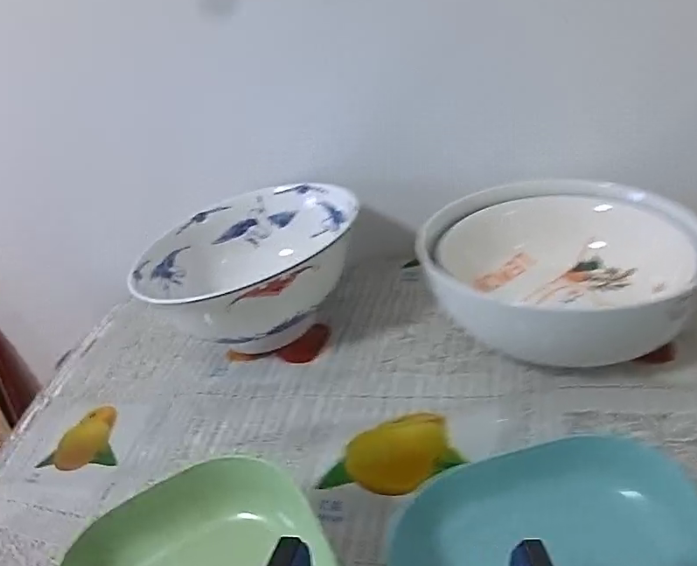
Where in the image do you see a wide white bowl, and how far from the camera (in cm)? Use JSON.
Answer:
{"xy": [565, 275], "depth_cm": 38.2}

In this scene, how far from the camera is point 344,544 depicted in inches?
9.45

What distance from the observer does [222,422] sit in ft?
1.124

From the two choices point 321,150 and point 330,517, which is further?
point 321,150

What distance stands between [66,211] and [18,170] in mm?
88

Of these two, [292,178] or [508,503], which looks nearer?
[508,503]

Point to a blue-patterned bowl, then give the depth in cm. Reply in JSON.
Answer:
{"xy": [246, 267], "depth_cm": 47.4}

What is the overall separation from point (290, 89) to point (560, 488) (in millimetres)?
371

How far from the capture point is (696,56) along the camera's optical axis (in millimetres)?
337

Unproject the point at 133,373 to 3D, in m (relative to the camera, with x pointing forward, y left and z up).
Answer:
(0.425, 0.182, -0.067)

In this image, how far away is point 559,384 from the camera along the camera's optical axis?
11.93 inches

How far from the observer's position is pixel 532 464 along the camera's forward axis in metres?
0.230

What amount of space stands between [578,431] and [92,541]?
0.846ft

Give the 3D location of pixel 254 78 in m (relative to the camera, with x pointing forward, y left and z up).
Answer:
(0.444, 0.084, 0.181)

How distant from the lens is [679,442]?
0.783ft

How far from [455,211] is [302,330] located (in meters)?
0.145

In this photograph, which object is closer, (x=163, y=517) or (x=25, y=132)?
(x=163, y=517)

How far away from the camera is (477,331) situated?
307 mm

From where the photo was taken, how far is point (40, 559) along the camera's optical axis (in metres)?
0.271
